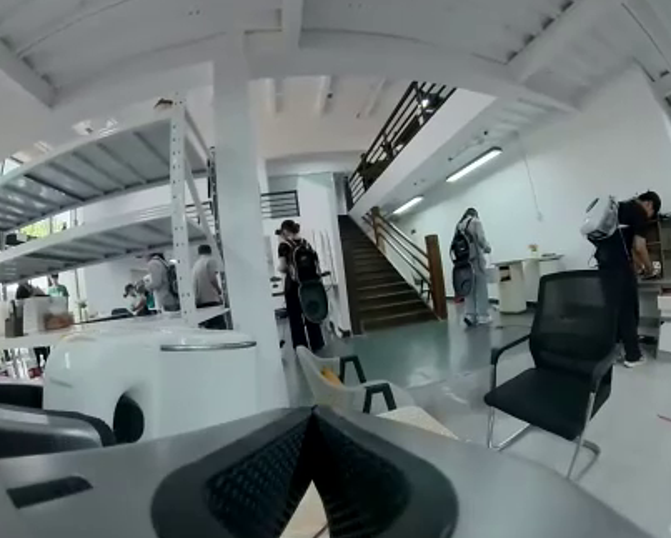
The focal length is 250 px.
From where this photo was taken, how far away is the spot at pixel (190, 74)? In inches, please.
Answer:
~52.2 inches.
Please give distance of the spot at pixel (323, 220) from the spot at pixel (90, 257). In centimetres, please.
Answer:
~284.9 centimetres.
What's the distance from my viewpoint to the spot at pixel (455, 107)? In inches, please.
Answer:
~100.4 inches.
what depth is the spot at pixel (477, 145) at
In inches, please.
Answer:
~135.5 inches.
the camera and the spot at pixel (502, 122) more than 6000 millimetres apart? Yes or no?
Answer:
No.
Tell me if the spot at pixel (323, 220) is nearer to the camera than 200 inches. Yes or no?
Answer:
Yes.
